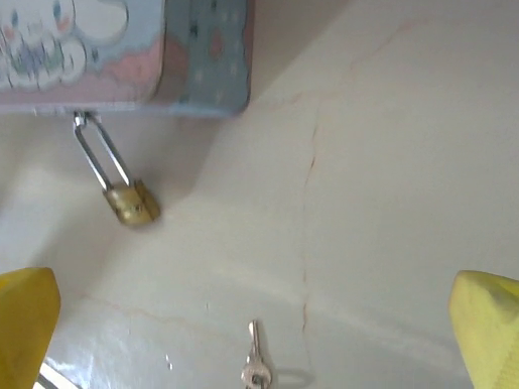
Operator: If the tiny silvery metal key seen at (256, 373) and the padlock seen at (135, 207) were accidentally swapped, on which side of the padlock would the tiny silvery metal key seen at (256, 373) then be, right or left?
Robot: Left.
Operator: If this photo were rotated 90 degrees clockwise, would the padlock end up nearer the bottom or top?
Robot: Top.
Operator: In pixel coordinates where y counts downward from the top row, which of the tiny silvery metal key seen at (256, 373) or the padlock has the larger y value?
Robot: The tiny silvery metal key.
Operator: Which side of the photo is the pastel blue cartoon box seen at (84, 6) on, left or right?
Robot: Left.
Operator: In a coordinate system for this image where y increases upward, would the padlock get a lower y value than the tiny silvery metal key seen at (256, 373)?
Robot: No.
